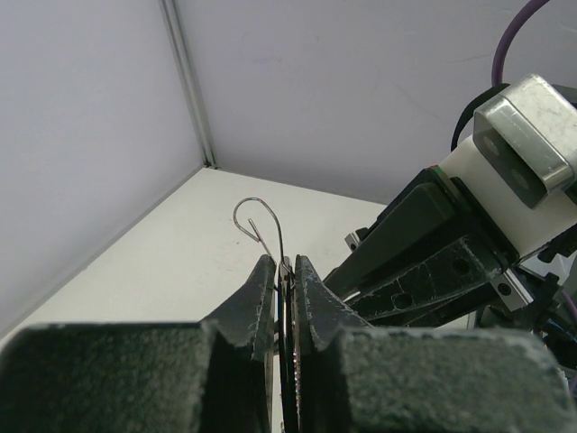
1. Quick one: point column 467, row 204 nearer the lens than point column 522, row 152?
no
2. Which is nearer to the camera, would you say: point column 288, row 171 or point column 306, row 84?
Closer: point column 306, row 84
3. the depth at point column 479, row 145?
It's 16cm away.
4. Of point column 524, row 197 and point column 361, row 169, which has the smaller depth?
Pretty sure it's point column 524, row 197.
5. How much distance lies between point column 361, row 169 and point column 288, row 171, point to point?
About 20cm.
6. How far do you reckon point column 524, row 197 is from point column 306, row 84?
About 66cm.
